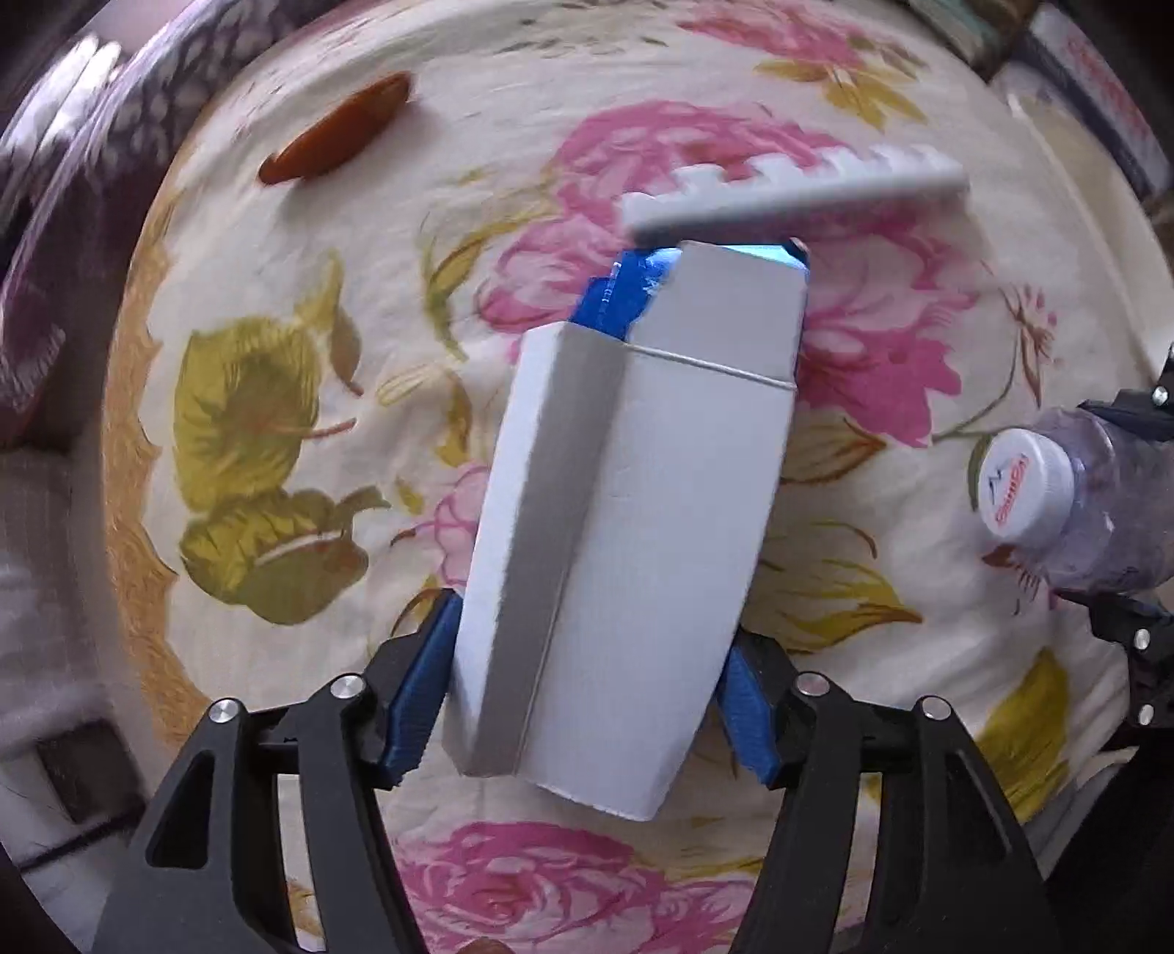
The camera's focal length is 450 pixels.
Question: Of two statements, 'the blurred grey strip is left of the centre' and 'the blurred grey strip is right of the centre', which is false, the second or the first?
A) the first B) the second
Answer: A

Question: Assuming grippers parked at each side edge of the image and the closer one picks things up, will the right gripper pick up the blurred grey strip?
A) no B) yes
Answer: B

